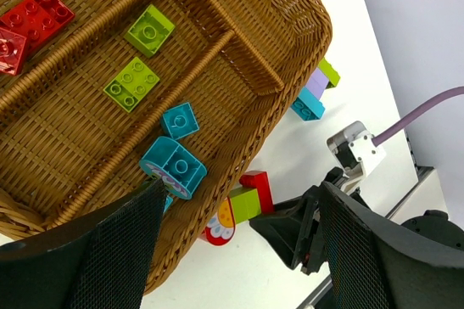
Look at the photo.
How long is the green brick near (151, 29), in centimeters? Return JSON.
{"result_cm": 4.4}
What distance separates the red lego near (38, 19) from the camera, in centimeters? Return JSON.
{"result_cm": 27.8}
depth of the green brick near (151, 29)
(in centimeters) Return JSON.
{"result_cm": 33.0}
